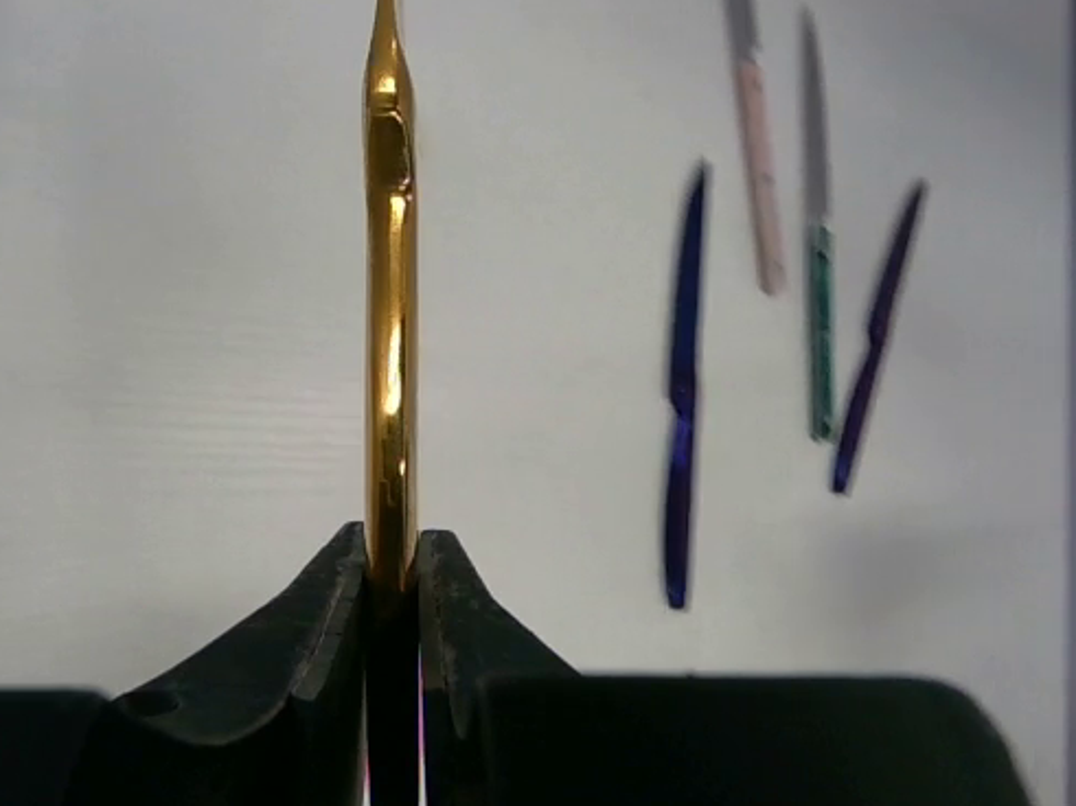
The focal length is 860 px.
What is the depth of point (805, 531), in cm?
46.5
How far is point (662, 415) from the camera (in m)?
0.40
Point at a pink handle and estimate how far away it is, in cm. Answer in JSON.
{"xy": [750, 77], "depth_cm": 42.9}
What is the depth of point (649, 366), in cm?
39.3
